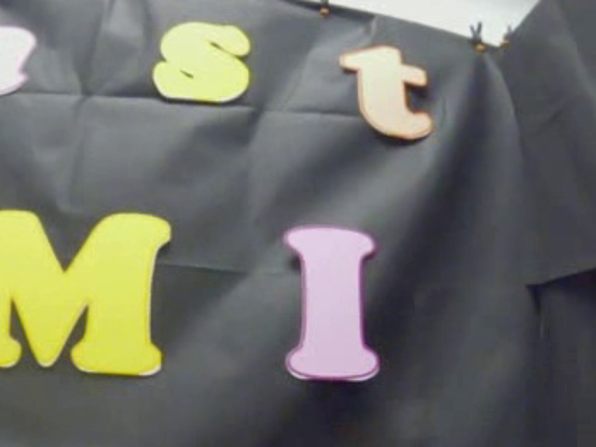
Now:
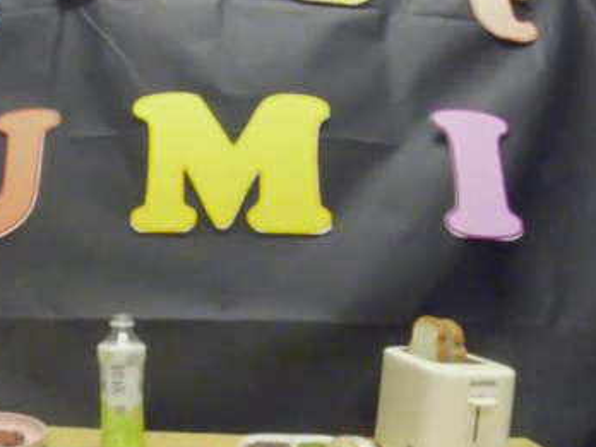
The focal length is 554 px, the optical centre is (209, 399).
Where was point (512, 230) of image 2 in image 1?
[364, 368]
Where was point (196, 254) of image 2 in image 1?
[18, 391]
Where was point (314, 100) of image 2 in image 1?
[155, 220]
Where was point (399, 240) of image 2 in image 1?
[233, 382]
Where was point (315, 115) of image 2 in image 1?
[155, 238]
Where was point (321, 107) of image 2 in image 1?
[161, 228]
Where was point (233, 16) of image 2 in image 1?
[90, 118]
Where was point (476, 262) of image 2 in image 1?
[324, 403]
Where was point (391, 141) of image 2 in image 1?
[239, 266]
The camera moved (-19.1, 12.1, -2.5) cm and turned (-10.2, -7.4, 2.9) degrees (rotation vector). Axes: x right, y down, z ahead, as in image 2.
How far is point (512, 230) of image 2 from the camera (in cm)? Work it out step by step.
Match in image 1: (364, 368)
Lens distortion: too large to triangulate
Depth by eye ≈ 89.1 cm
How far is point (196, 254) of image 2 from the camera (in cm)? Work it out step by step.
Match in image 1: (18, 391)
Lens distortion: too large to triangulate
Depth by eye ≈ 91.7 cm
